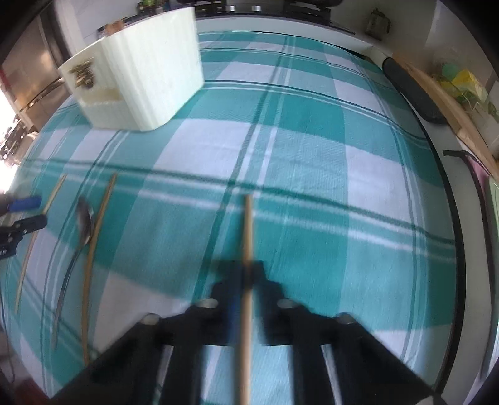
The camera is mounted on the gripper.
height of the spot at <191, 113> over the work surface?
0.0 centimeters
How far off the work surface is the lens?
13.2 centimeters
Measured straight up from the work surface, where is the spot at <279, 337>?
4.6 centimeters
